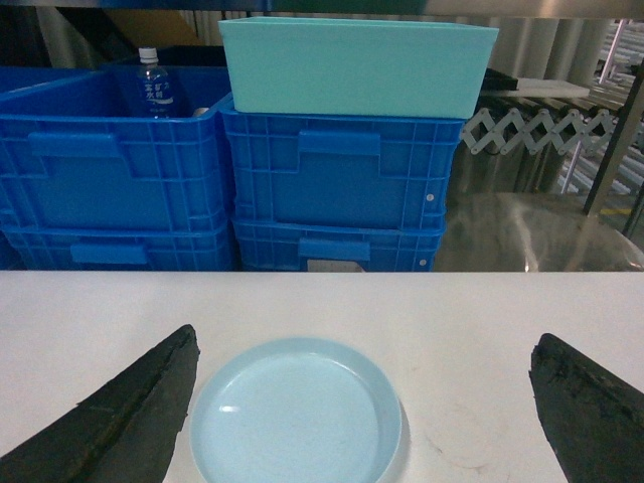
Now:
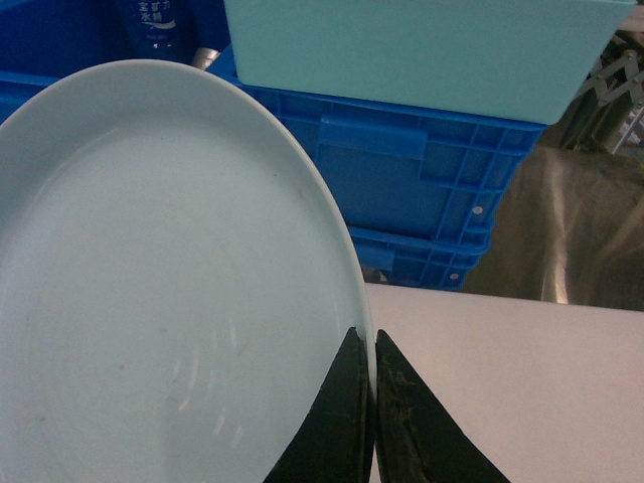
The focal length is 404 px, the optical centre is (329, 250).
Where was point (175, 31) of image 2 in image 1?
[173, 106]
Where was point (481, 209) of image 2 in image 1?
[432, 196]
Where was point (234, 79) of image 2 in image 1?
[232, 111]
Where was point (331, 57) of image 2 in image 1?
[304, 85]
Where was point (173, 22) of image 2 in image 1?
[171, 98]
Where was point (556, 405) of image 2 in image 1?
[519, 337]
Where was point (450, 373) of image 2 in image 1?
[428, 325]
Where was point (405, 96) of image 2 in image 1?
[360, 108]
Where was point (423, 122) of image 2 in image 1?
[376, 127]
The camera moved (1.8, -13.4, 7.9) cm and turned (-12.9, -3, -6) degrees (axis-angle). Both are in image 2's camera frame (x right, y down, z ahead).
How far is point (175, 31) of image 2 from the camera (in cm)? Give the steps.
Same point in image 1: (173, 106)
Lens distortion: small
Without the rotation = (173, 106) rotated by (12.9, 3, 6) degrees = (202, -20)
Parallax in y = -20 − 31 = -51 px
Pixels from centre = -20 − 250 = -270 px
Depth = (focal length × move down − pixels from centre × move ahead) ÷ parallax = (404 × (-13.4) − (-270) × 7.9) ÷ (-51) = (-5413.6 − (-2133)) ÷ (-51) = -3280.6 ÷ (-51) = 64.3 cm
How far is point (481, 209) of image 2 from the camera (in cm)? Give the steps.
Same point in image 1: (432, 196)
Lens distortion: small
Without the rotation = (432, 196) rotated by (12.9, 3, 6) degrees = (472, 111)
Parallax in y = 111 − 209 = -98 px
Pixels from centre = 111 − 250 = -139 px
Depth = (focal length × move down − pixels from centre × move ahead) ÷ parallax = (404 × (-13.4) − (-139) × 7.9) ÷ (-98) = (-5413.6 − (-1098.1)) ÷ (-98) = -4315.5 ÷ (-98) = 44.0 cm
